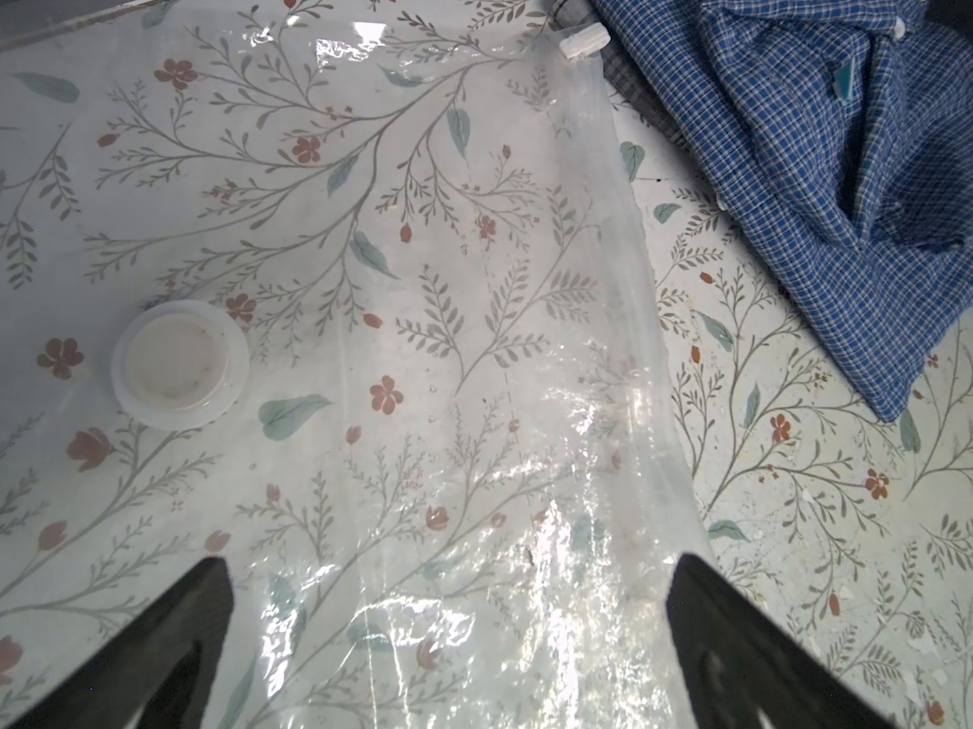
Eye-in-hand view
[INFO] fingertip-to-blue checked garment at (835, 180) displacement (millimeters; use signs: + is right and up and forward): +238, +33, +223
